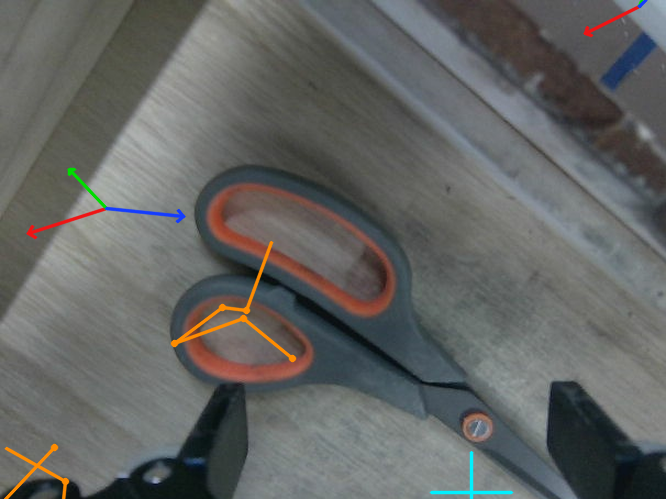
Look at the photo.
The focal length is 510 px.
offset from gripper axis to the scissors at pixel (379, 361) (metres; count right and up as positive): -0.005, 0.003
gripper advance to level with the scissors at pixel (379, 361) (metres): 0.014
